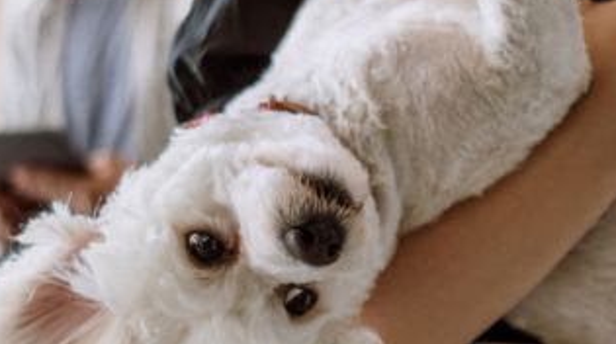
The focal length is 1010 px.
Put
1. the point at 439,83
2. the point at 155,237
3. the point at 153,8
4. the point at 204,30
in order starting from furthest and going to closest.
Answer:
the point at 153,8
the point at 204,30
the point at 439,83
the point at 155,237

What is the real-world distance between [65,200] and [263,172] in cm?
13

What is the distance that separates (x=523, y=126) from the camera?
1.79 ft

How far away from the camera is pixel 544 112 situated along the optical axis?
55 centimetres

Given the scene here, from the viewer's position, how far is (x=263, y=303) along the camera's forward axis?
17.9 inches

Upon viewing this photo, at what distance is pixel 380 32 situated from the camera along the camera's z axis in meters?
0.54

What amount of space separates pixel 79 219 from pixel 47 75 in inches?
60.1

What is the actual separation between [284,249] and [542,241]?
0.20 m

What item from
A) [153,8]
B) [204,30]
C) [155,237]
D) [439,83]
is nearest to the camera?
[155,237]

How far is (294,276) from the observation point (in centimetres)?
44

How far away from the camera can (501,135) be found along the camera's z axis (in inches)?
21.5

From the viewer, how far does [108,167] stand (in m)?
1.46

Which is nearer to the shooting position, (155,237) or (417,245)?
(155,237)

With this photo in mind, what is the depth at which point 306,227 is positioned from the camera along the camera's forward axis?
429mm

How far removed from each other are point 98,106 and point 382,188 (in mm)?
1391

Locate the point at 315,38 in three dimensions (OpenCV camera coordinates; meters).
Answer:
(0.00, -0.08, 0.59)

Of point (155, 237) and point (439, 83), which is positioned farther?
point (439, 83)

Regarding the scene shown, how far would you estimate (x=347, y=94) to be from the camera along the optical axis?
1.70ft

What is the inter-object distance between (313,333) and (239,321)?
38 mm

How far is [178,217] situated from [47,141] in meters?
0.95

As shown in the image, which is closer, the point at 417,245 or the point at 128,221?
the point at 128,221

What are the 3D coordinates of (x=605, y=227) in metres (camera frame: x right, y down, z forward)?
(0.18, 0.03, 0.61)

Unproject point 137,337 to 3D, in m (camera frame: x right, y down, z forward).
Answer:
(-0.08, 0.07, 0.46)
